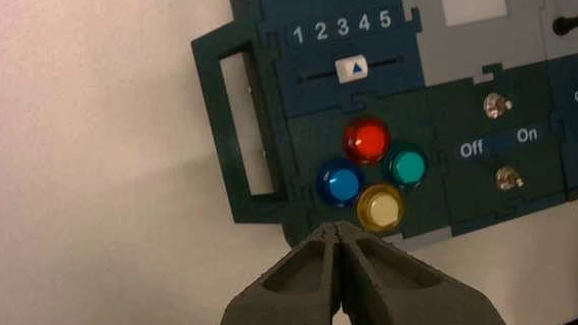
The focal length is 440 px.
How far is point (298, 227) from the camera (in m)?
0.292
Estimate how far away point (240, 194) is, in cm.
28.2
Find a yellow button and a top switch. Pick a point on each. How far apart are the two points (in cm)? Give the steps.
Yellow button: pixel (380, 210), depth ≈ 29.6 cm
Top switch: pixel (495, 104), depth ≈ 31.2 cm
Difference across the image ≈ 11.1 cm
Depth difference = 31.2 - 29.6 = 1.6 cm
Straight-line distance = √(difference across the image² + depth difference²) = √(11.1² + 1.6²) = 11.2 cm
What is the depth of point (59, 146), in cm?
33.6
